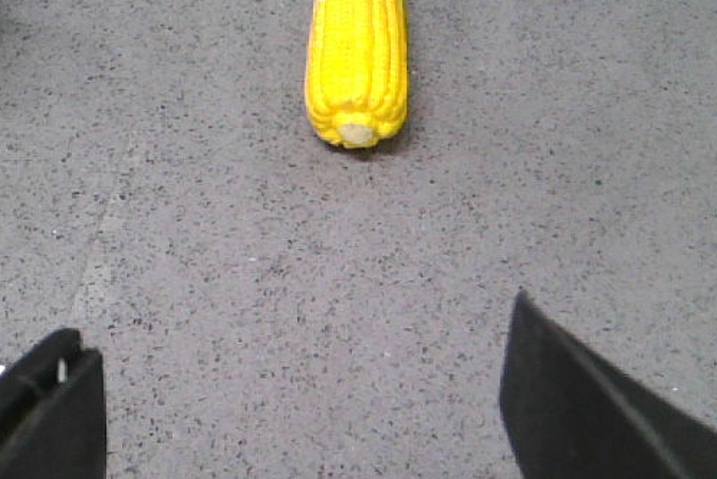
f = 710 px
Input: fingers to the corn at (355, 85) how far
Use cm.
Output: 23.2 cm
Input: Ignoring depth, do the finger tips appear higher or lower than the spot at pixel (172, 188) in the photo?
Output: lower
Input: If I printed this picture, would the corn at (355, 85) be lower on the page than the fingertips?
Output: no
